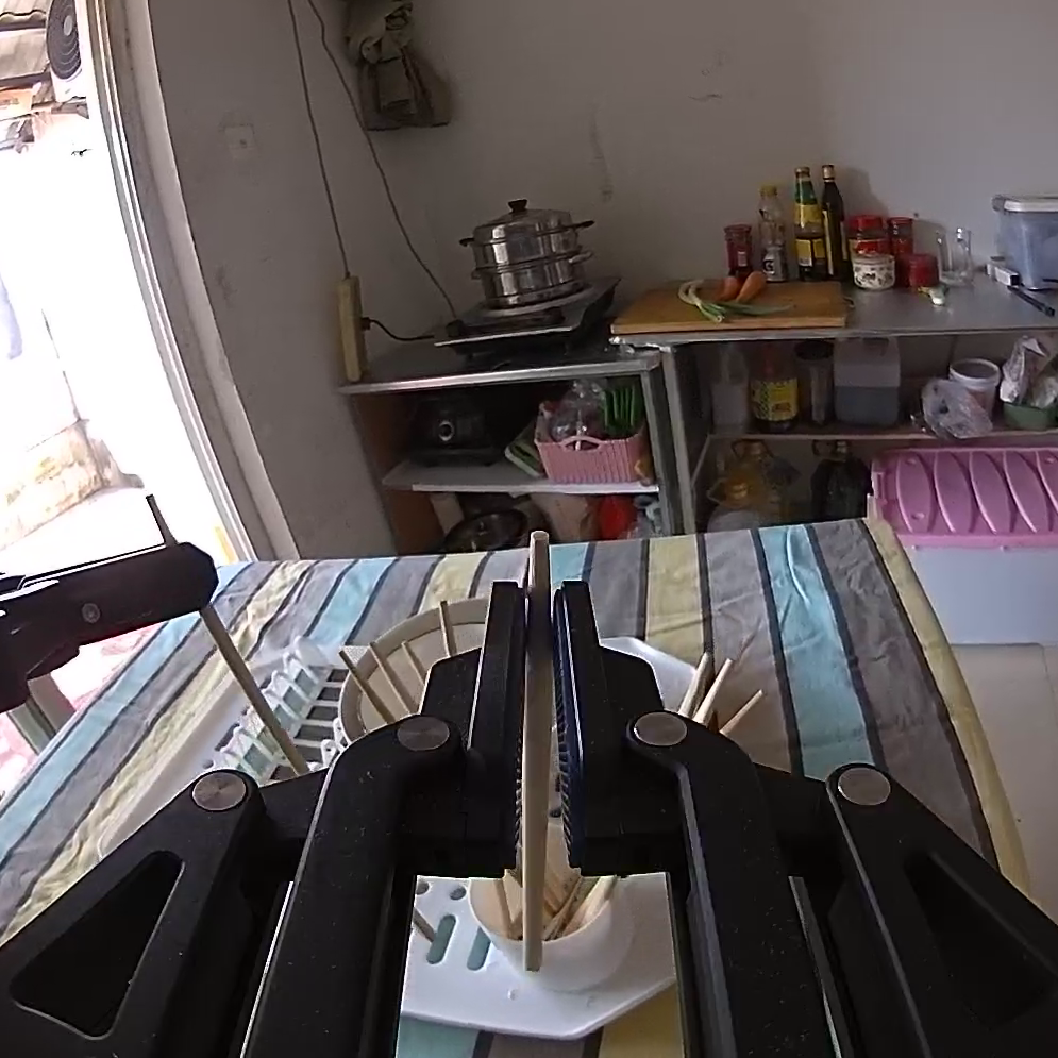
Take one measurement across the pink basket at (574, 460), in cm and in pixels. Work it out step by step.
Physical size ≈ 22.2 cm
Edge pixels: (543, 465), (649, 456)
Size in the image = sqrt((649 - 543)^2 + (465 - 456)^2) = 106 px
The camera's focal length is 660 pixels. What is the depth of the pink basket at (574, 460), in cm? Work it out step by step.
Distance from the camera = focal length * physical size / size in the image = 660 * 22.2 / 106 = 138.2 cm
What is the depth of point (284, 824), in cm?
6.5
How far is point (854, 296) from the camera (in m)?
1.18
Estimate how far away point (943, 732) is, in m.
0.32
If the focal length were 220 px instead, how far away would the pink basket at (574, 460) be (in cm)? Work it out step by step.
Distance from the camera = focal length * physical size / size in the image = 220 * 22.2 / 106 = 46.1 cm
